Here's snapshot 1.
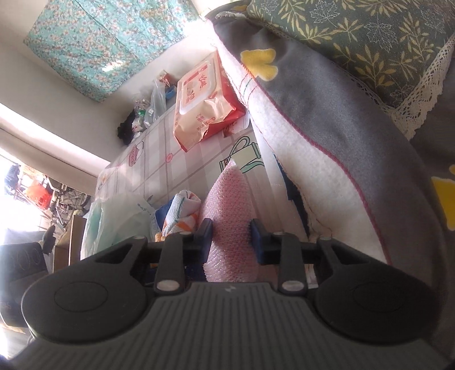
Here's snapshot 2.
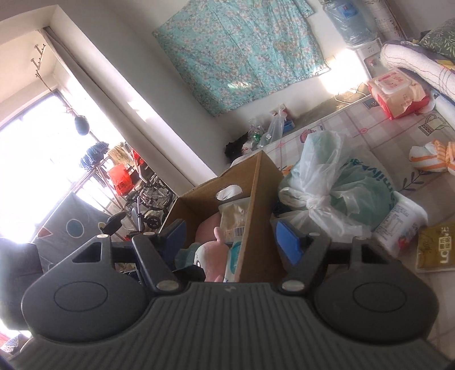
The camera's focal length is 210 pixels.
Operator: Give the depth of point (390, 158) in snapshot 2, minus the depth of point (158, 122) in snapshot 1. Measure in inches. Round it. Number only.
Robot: -7
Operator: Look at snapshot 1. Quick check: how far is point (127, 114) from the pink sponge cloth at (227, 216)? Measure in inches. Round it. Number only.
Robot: 83
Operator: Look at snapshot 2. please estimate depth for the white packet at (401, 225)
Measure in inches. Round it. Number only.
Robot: 8
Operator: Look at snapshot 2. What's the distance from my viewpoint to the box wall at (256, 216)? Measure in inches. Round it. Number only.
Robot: 12
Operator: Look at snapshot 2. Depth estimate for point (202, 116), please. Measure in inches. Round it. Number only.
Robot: 79
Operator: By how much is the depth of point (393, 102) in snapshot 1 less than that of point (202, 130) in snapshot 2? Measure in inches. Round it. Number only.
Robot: 71
